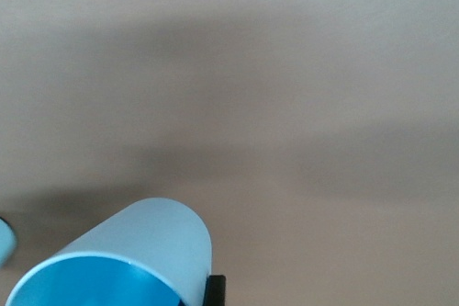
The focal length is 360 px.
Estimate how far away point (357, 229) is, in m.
0.337
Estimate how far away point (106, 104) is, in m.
0.321
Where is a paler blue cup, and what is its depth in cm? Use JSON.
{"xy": [142, 262], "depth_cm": 12.8}
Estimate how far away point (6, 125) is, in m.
0.345
